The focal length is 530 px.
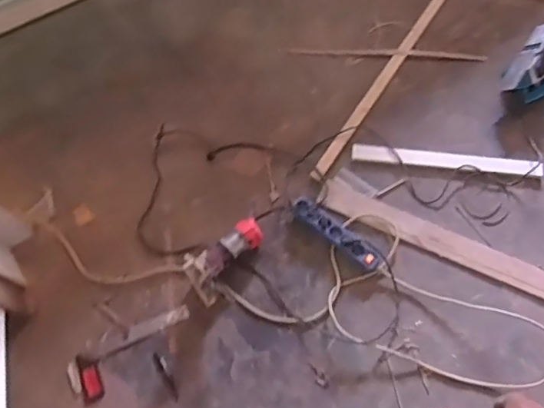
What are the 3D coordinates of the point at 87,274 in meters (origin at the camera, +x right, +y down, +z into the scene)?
(-0.518, 0.205, 1.623)

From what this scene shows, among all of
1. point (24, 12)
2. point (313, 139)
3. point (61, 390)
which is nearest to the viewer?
point (61, 390)

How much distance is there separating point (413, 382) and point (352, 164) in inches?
27.07

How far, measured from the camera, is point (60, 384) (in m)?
1.499

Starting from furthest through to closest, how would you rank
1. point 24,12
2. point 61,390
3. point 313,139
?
point 24,12
point 313,139
point 61,390

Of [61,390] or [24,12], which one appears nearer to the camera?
[61,390]

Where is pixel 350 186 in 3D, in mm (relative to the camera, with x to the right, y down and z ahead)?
(254, -56, 1645)

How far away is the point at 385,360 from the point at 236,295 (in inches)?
18.10

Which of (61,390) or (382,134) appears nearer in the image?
(61,390)

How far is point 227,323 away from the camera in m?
1.522

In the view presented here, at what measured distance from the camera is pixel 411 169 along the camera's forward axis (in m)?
1.660

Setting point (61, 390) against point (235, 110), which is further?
point (235, 110)

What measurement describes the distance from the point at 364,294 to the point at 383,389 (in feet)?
0.874

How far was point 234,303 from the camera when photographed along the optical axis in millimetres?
1535

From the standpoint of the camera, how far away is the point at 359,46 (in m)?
1.922

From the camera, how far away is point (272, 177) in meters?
1.681

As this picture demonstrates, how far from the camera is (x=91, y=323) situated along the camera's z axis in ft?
5.161

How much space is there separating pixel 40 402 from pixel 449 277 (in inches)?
45.57

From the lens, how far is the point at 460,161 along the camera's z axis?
1625mm

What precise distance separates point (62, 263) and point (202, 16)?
0.951 meters

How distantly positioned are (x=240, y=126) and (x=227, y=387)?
79.9 cm

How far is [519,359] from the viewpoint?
4.687ft

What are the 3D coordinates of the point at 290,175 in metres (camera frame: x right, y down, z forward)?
(0.064, -0.089, 1.668)
